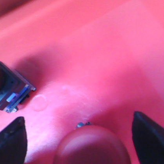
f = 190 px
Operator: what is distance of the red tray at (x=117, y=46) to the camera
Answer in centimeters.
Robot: 17.9 cm
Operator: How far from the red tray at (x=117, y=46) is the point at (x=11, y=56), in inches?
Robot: 4.1 in
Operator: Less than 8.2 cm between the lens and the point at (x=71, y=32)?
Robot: no
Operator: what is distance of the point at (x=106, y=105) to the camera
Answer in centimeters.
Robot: 16.9 cm
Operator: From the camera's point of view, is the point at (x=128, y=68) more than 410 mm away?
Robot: no
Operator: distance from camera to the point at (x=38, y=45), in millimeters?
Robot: 188 mm
